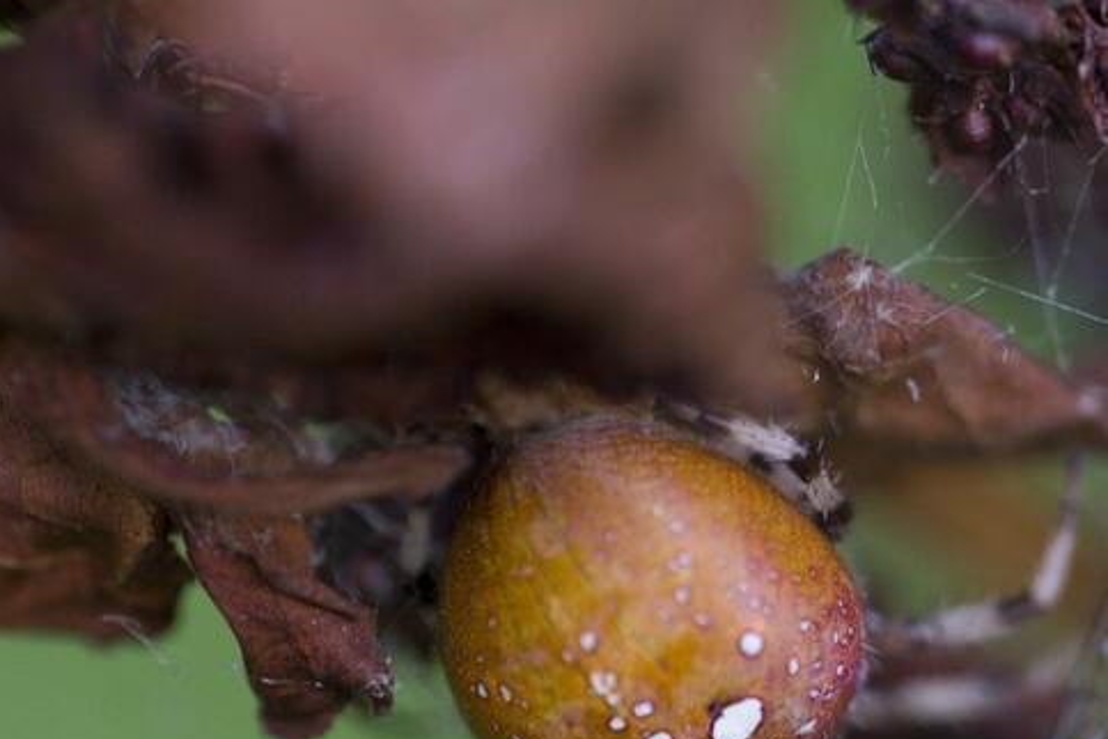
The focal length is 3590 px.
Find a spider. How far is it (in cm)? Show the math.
Location: (684, 616)
Edge pixels: (441, 607), (1051, 607)
Size in the image = 1051 - 441 = 610 px
Actual size ≈ 1.7 cm
Distance from the camera = focal length × actual size / size in the image = 3590 × 1.7 / 610 = 10.0 cm
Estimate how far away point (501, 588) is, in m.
0.100
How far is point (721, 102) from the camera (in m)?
0.080
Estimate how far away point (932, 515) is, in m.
0.116
